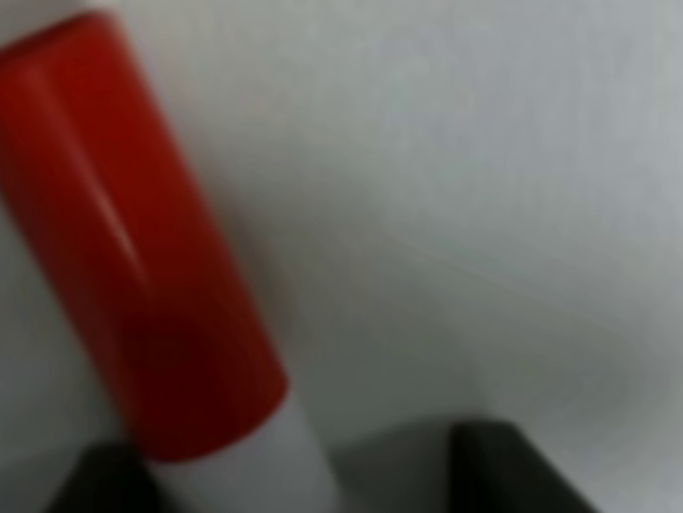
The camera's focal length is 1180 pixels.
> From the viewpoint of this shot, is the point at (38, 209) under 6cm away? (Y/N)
N.
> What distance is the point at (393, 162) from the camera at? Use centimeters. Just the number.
11.2
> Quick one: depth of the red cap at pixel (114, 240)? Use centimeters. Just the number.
9.8
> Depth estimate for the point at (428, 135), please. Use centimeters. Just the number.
11.1
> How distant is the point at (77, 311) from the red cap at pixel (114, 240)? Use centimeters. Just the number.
0.9
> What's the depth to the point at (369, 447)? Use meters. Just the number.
0.121
